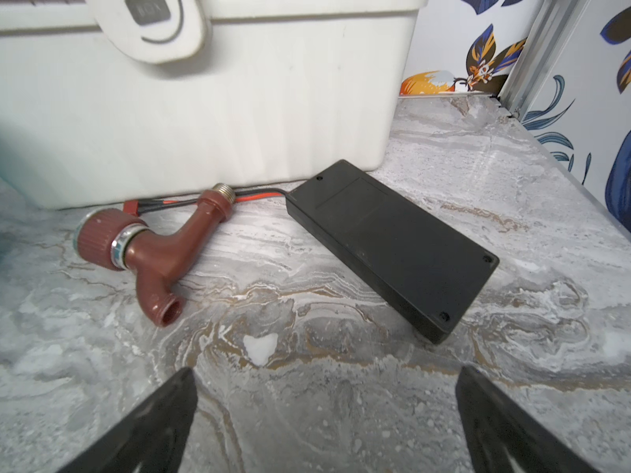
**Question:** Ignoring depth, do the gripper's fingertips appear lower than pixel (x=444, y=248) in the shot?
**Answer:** yes

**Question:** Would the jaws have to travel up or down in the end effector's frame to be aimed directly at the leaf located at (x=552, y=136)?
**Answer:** up

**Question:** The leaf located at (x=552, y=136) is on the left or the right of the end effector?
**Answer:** right

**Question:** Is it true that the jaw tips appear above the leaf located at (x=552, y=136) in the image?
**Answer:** no

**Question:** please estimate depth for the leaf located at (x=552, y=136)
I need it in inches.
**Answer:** 14.1

